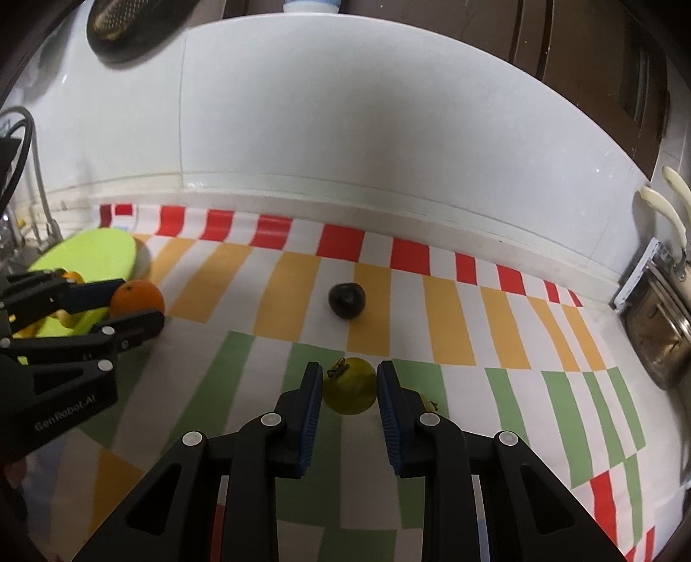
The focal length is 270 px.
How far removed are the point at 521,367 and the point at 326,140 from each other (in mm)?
279

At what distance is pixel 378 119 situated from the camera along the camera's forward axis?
0.21 m

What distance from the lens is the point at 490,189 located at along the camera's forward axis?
0.25 m

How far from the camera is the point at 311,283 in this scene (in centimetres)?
22.8

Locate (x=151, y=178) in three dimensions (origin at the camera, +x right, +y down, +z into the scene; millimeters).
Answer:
(-254, -153, 246)

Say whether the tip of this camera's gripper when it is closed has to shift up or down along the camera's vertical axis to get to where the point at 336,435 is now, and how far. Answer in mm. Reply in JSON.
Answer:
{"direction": "down", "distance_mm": 41}

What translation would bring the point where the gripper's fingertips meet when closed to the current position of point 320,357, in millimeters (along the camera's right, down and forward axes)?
(-21, 3, 45)

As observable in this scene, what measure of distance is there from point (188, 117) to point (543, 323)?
459mm

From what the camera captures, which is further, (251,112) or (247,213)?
(247,213)

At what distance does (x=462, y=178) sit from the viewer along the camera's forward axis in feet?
0.81

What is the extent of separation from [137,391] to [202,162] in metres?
0.25

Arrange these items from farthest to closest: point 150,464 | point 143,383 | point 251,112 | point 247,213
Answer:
point 247,213, point 251,112, point 143,383, point 150,464

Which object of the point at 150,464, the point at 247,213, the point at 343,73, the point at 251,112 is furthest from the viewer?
the point at 247,213

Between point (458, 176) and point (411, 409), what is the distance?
0.25 metres

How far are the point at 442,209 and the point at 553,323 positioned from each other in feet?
0.62

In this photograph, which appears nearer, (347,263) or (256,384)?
(256,384)

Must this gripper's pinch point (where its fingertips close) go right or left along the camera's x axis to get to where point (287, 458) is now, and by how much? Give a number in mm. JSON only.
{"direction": "left", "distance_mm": 19}

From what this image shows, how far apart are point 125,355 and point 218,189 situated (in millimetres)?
202

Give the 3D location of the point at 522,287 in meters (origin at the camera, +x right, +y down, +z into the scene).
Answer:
(0.214, -0.013, 0.279)

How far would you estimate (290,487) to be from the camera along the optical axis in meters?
0.11

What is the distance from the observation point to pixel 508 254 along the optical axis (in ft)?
0.94

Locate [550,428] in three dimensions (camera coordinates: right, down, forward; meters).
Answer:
(0.160, 0.103, 0.147)

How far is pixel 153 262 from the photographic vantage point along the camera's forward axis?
0.21 metres

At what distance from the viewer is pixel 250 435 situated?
68 mm

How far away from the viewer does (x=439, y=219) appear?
27.3 centimetres

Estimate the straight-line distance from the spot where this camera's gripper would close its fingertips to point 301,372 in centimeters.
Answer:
4.8

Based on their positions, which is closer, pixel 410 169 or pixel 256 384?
pixel 256 384
